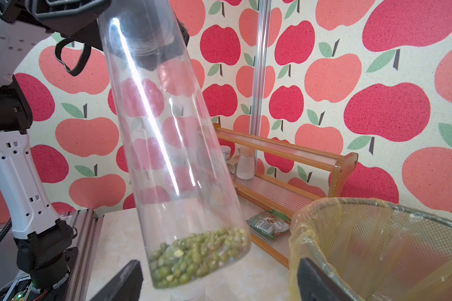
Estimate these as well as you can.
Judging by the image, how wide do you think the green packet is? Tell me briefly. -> 11.0 cm
